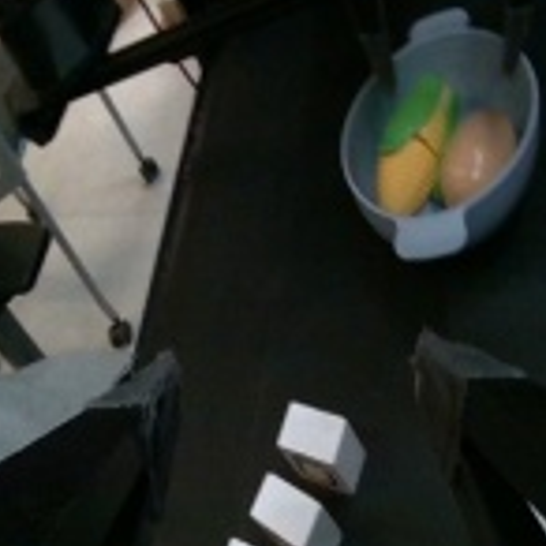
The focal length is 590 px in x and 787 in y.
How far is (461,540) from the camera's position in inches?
11.75

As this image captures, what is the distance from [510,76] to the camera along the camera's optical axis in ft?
1.239

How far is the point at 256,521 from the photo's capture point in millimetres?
322

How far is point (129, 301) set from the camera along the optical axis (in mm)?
1706

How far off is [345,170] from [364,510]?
16.2 centimetres

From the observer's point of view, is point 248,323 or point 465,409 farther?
point 248,323

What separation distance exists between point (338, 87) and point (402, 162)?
0.514ft

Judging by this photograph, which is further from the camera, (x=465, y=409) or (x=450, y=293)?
(x=450, y=293)

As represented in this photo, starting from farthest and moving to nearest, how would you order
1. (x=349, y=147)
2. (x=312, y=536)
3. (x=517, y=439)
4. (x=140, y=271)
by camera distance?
(x=140, y=271) → (x=349, y=147) → (x=312, y=536) → (x=517, y=439)

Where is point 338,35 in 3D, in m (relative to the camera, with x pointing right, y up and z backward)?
(0.062, 0.169, -0.566)

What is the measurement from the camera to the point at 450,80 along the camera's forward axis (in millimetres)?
418

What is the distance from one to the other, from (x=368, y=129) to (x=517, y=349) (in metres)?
0.153

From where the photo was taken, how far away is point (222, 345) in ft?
1.420

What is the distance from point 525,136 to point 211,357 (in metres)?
0.237

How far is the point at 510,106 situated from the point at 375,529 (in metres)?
0.218

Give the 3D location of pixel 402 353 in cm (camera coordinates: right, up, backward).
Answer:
(8.1, -3.8, -36.7)

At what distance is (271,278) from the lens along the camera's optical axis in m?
0.445

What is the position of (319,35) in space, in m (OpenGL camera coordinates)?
(0.046, 0.173, -0.579)

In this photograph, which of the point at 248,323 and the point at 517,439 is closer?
the point at 517,439

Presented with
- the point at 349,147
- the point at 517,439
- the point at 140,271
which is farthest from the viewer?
the point at 140,271

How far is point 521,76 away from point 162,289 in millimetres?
295

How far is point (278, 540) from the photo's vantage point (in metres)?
0.324

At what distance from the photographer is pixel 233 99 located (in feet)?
1.926
